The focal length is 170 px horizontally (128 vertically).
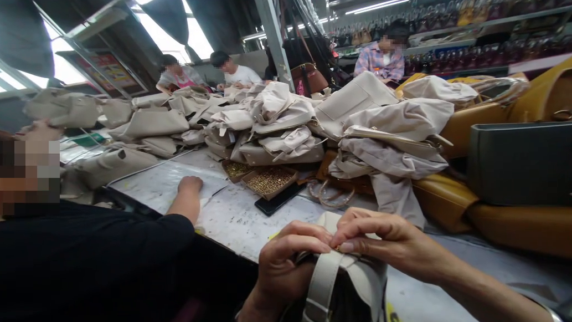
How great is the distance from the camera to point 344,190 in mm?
527

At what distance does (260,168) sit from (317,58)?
0.74 m

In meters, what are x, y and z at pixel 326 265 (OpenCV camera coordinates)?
(0.043, 0.143, 0.199)

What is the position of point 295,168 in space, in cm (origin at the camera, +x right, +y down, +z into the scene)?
(3.6, 3.5, 62.1)

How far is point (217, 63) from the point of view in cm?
157.5

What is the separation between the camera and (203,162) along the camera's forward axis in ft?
2.84

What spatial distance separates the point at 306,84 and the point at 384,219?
865mm

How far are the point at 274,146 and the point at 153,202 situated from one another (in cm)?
56.7

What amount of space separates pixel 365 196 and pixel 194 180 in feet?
1.96

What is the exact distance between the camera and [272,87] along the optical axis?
0.56m

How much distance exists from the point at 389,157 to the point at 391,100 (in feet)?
1.00

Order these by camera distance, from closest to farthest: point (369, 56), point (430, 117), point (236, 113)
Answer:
point (430, 117)
point (236, 113)
point (369, 56)

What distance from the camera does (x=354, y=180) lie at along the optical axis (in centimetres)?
47.9

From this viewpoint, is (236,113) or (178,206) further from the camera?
(236,113)

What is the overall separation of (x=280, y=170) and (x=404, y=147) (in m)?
0.41

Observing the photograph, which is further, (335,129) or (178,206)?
(178,206)

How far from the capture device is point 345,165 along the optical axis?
0.45 meters

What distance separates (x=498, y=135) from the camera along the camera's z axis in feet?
0.92

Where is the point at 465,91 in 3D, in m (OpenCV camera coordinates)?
(0.470, -0.239, 0.408)

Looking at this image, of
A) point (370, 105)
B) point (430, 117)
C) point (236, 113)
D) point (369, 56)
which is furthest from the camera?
point (369, 56)

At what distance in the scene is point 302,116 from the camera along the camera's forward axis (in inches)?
19.68

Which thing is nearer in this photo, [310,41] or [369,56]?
[310,41]

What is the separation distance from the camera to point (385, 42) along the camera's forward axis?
1261mm
